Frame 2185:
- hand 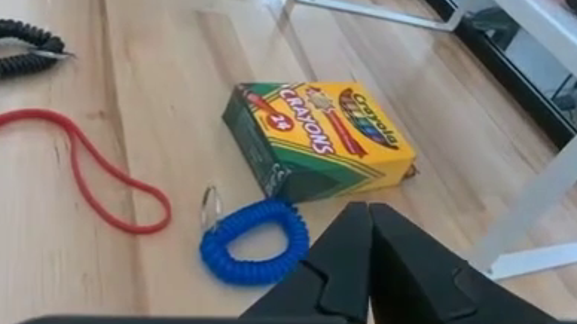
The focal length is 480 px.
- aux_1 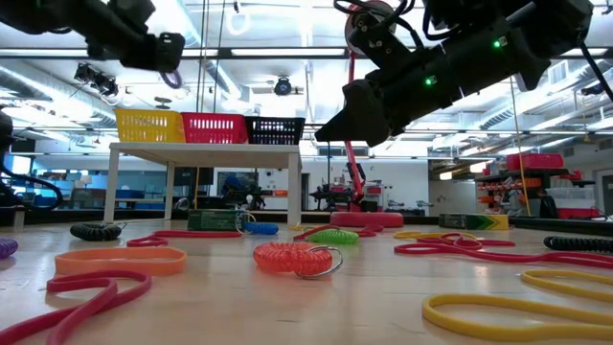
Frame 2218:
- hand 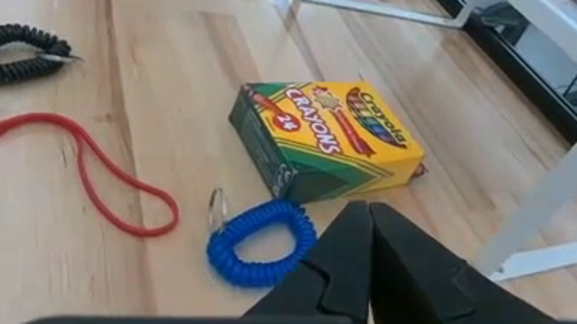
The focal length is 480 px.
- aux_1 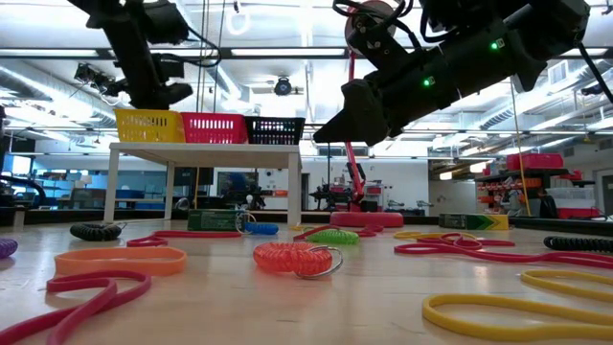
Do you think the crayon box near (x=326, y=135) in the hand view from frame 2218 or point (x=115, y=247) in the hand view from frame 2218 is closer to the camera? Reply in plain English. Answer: Point (x=115, y=247) in the hand view from frame 2218, I think.
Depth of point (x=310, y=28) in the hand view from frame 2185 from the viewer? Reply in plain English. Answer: Looks like 0.425 m.
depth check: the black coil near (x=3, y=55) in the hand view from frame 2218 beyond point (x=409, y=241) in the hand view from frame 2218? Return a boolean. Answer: true
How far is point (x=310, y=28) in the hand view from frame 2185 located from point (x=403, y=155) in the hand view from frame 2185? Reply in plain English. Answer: Somewhere around 0.184 m.
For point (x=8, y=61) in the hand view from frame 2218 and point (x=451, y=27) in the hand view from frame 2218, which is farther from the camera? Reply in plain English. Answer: Point (x=451, y=27) in the hand view from frame 2218, I'd say.
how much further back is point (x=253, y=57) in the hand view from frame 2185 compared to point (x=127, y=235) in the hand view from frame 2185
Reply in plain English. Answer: 0.139 m more distance.
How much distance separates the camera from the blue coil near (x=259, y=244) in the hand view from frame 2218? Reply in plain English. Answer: Estimated at 0.237 m.
